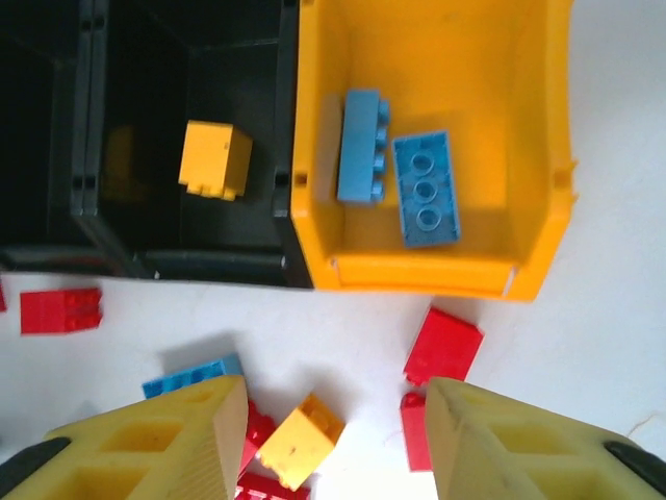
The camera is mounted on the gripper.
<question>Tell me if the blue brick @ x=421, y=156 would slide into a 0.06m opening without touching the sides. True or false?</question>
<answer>True</answer>
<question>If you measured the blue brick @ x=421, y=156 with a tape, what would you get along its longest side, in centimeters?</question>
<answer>6.4</answer>
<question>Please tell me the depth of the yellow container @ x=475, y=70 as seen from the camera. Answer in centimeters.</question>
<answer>25.0</answer>
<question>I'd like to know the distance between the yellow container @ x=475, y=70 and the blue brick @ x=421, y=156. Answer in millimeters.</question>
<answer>69</answer>
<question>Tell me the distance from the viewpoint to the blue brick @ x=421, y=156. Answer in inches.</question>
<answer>9.3</answer>
